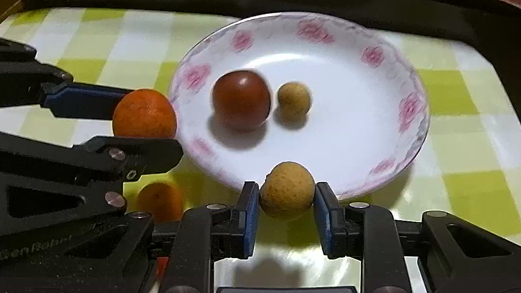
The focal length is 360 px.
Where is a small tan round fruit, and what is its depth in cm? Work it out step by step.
Pixel: (287, 191)
Edges: (276, 218), (300, 165)
Size in the image = sqrt((300 - 276)^2 + (218 - 165)^2) = 58 px
Real size ≈ 2.4 cm
Depth = focal length * real size / size in the image = 360 * 2.4 / 58 = 14.9 cm
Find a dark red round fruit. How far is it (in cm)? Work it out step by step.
Pixel: (239, 94)
Edges: (241, 70), (241, 130)
Size in the image = 130 - 70 = 60 px
Real size ≈ 4.0 cm
Depth = focal length * real size / size in the image = 360 * 4.0 / 60 = 24.0 cm
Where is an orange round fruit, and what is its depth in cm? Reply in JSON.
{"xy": [143, 111], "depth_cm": 15.9}
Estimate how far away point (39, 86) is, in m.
0.133
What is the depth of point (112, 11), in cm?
33.6
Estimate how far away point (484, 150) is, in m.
0.251
